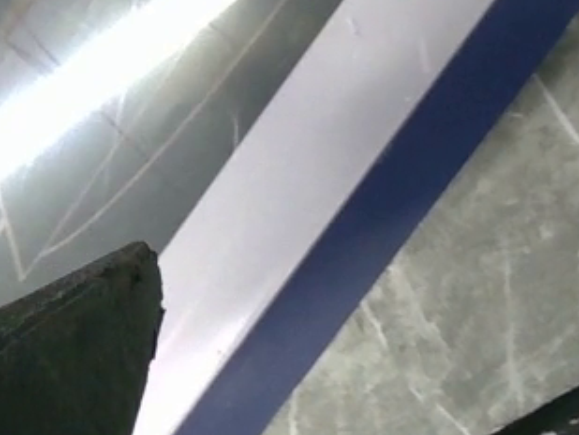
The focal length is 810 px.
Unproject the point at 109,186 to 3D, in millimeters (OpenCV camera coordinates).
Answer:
(-51, -9, 246)

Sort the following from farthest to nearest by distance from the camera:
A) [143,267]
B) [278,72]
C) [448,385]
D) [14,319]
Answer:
1. [448,385]
2. [278,72]
3. [143,267]
4. [14,319]

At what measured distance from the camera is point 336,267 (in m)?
0.247

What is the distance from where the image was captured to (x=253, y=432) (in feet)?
0.865

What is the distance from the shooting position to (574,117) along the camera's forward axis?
233mm

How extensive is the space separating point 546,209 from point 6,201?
0.521ft

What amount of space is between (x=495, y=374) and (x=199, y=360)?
0.304ft

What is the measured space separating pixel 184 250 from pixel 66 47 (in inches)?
2.61

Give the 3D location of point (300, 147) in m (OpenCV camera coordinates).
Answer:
(0.004, -0.021, 0.239)

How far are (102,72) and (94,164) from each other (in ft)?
0.087

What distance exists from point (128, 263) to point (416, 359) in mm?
138

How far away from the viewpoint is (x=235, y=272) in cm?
25.0

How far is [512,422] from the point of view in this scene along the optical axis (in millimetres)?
260

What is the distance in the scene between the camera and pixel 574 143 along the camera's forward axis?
0.771ft

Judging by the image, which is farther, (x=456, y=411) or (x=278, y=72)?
(x=456, y=411)

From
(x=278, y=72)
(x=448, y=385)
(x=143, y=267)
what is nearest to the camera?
(x=143, y=267)

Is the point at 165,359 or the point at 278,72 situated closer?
the point at 278,72

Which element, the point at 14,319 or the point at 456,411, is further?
the point at 456,411

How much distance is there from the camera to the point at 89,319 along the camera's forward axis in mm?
125

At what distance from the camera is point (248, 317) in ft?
0.831

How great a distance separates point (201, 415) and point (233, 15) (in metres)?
0.123

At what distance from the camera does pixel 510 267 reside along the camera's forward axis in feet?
0.808

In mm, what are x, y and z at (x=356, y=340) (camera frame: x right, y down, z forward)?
(22, 38, 255)
